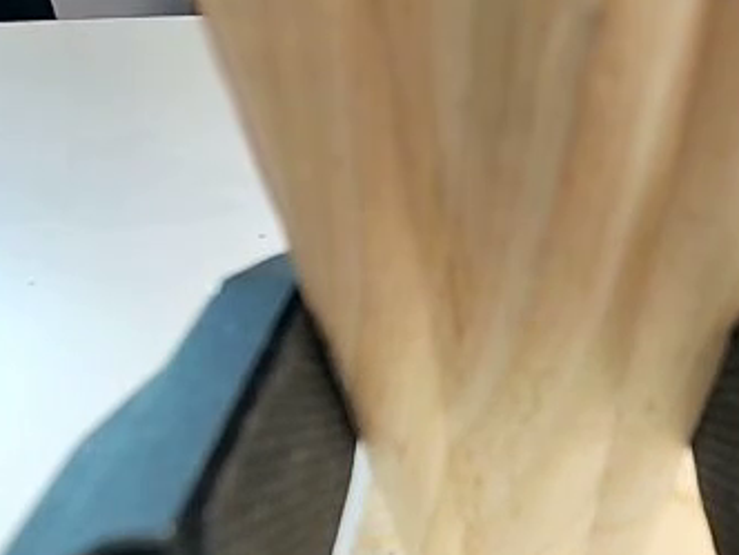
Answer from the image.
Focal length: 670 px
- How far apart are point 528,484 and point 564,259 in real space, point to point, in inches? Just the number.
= 1.5
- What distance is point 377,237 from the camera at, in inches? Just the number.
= 2.4
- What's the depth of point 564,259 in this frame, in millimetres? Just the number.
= 59
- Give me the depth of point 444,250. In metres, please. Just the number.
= 0.061
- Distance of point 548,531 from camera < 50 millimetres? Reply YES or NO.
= NO
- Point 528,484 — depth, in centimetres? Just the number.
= 8.4
